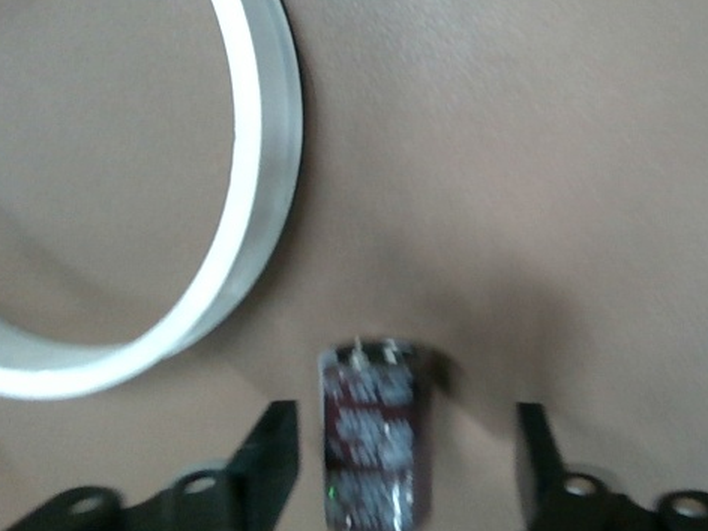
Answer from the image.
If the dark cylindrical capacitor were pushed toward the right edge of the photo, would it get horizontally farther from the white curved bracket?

yes

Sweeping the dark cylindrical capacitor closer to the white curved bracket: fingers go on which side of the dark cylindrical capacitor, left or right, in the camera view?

right

